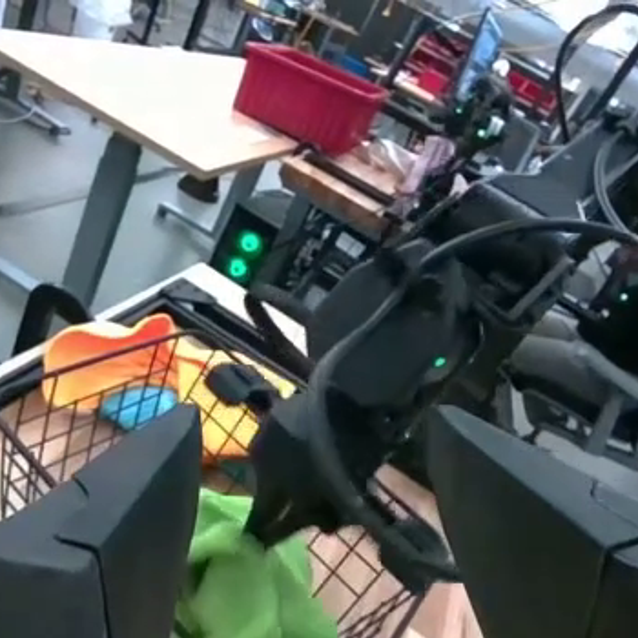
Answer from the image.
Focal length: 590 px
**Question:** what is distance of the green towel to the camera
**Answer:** 0.367 m

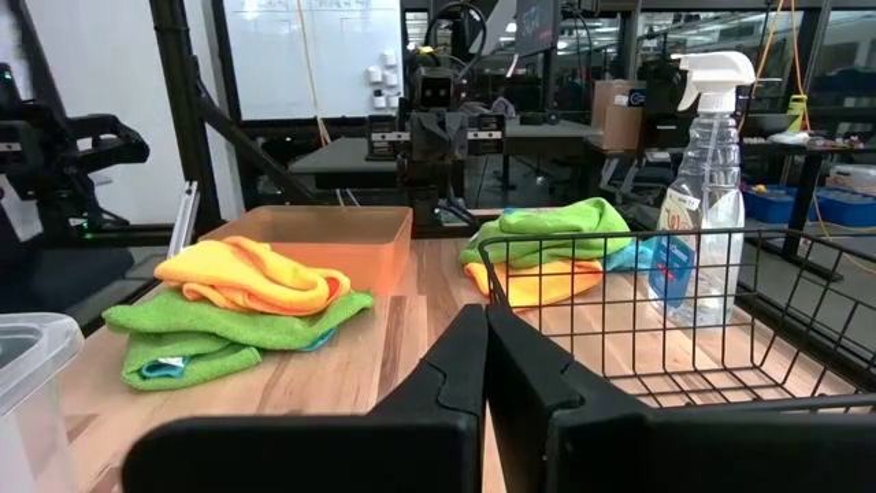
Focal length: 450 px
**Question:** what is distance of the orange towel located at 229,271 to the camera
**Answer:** 0.454 m

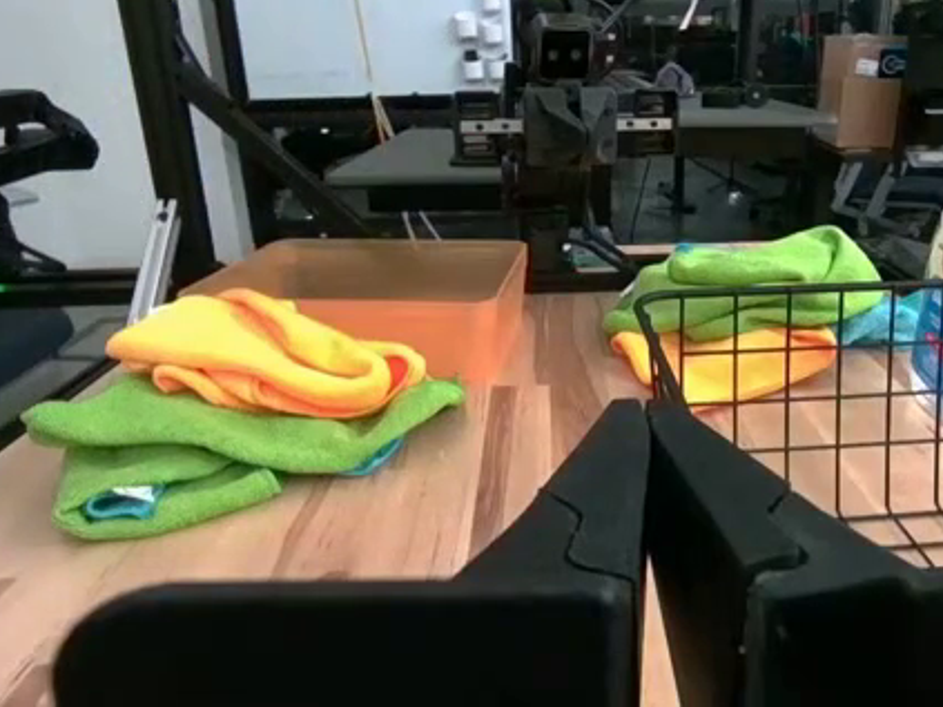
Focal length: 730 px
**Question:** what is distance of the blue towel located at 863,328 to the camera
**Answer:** 0.597 m

